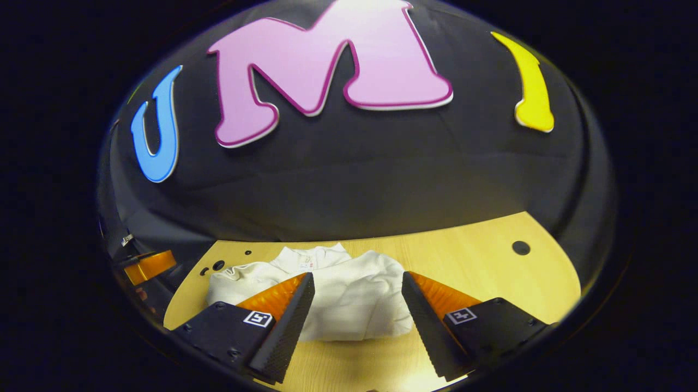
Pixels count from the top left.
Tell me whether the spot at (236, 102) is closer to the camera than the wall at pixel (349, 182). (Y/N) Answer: Y.
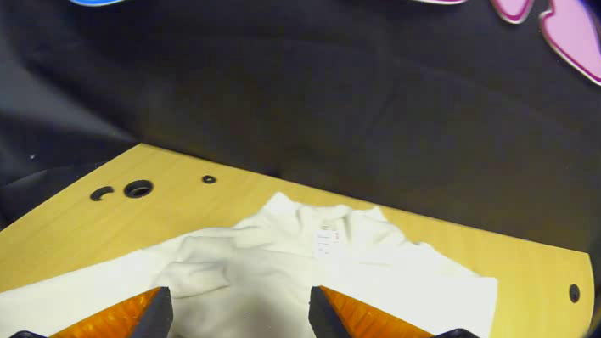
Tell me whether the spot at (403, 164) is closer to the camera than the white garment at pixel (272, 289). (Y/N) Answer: N.
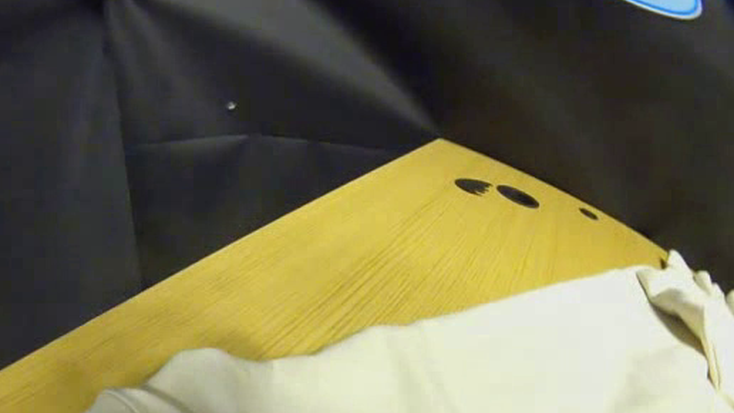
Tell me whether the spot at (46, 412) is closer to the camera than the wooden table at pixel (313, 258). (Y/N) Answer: Y.
